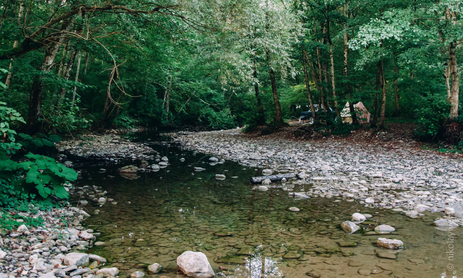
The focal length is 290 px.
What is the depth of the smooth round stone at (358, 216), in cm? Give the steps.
Endpoints: (351, 216), (366, 218)
True size ≈ 25.3 cm
Apparent size = √((366 - 351)² + (218 - 216)²) = 15 px
Distance = focal length · true size / apparent size = 290 · 25.3 / 15 = 489.1 cm
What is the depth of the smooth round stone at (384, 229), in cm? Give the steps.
Endpoints: (374, 228), (395, 228)
True size ≈ 31.7 cm
Apparent size = 395 - 374 = 21 px
Distance = focal length · true size / apparent size = 290 · 31.7 / 21 = 437.8 cm
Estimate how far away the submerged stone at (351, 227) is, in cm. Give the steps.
Endpoints: (342, 222), (356, 231)
True size ≈ 25.3 cm
Apparent size = √((356 - 342)² + (231 - 222)²) = 17 px
Distance = focal length · true size / apparent size = 290 · 25.3 / 17 = 431.6 cm
